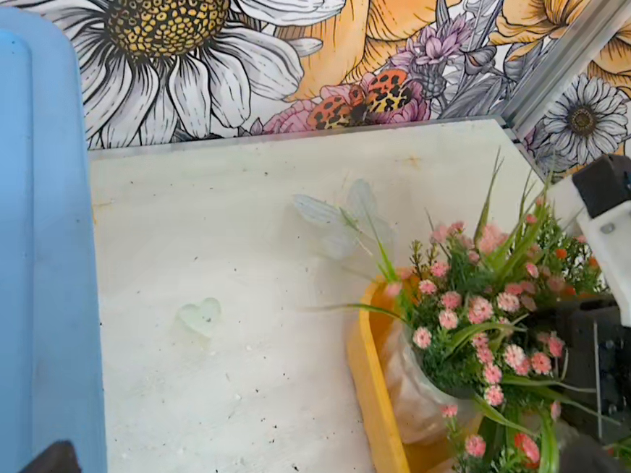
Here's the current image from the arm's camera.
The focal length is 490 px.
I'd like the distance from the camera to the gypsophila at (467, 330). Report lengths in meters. 0.313 m
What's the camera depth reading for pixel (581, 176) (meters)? 0.291 m
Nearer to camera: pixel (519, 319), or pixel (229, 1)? pixel (519, 319)
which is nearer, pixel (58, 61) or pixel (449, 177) pixel (58, 61)
